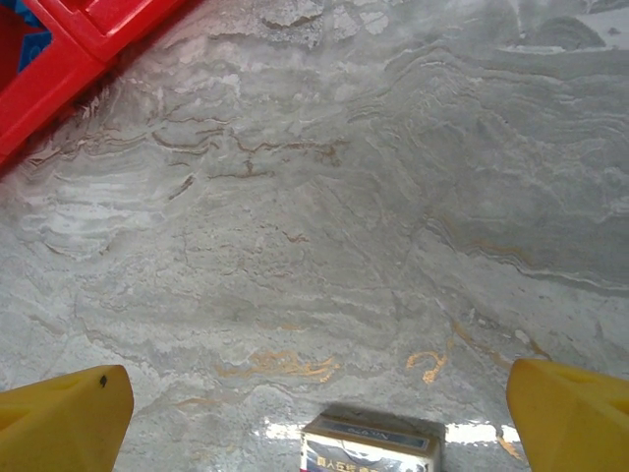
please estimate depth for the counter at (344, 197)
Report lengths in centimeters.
19.6

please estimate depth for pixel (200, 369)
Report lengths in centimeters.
22.6

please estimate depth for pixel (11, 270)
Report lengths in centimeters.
32.1

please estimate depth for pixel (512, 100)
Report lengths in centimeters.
16.6

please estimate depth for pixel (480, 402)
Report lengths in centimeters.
16.1

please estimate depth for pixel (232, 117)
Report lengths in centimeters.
23.2

